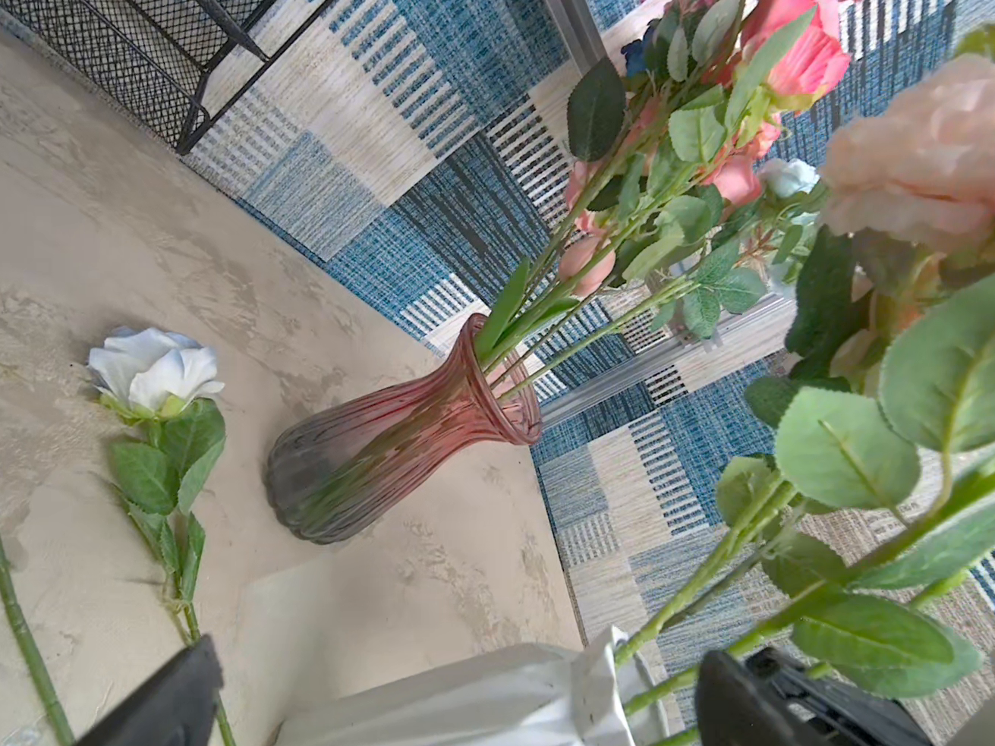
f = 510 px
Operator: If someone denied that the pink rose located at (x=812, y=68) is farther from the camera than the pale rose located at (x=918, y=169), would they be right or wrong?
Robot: wrong
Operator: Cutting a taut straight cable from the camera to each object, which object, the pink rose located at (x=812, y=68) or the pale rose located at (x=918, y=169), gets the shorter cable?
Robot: the pale rose
